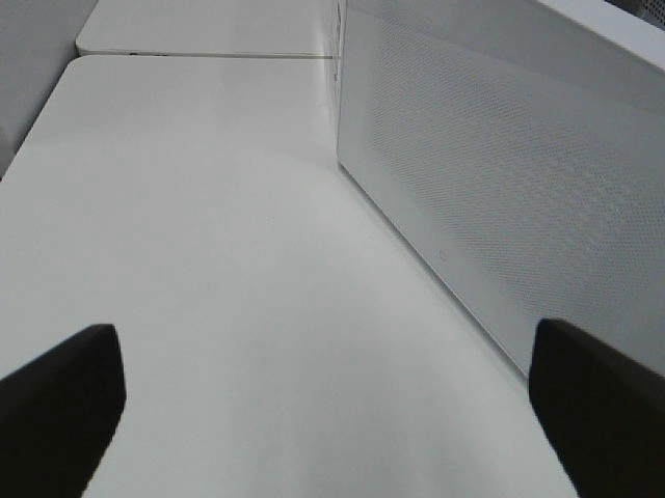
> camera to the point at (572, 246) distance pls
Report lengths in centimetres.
29.4
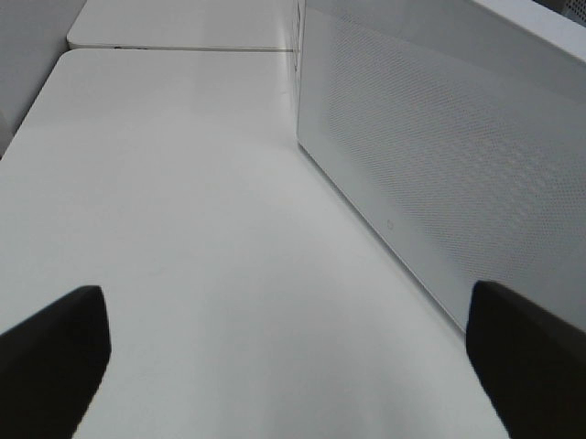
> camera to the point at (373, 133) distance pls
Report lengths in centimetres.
39.4
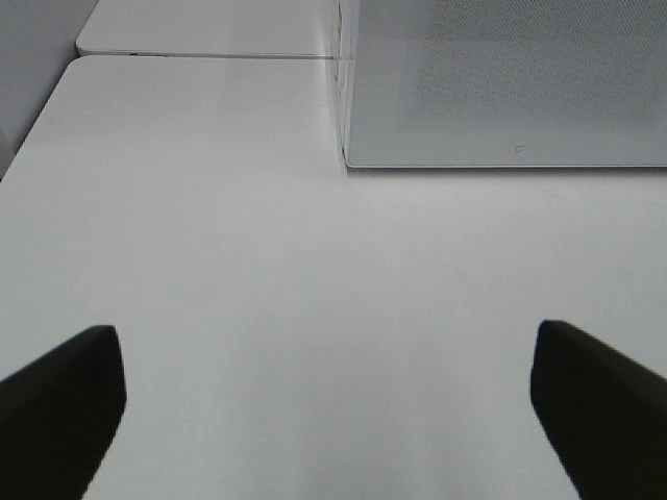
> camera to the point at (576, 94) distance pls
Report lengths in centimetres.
45.1
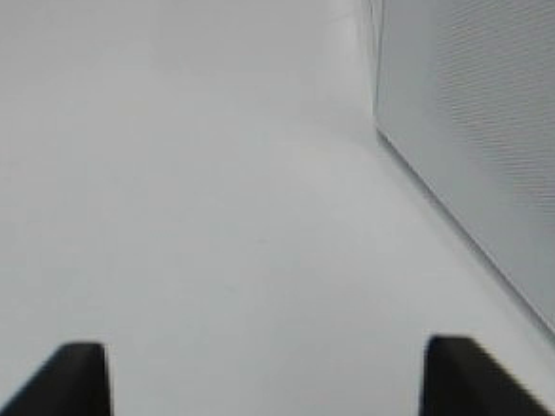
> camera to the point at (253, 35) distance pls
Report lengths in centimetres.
59.0
